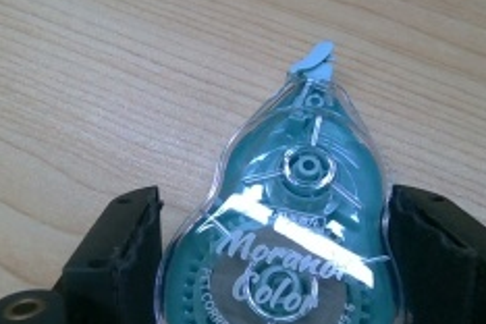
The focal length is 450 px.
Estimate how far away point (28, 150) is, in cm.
12.3
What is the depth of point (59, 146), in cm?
12.3
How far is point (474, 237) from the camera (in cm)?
7.1
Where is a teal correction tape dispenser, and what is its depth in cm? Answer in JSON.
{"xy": [281, 300], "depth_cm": 8.0}
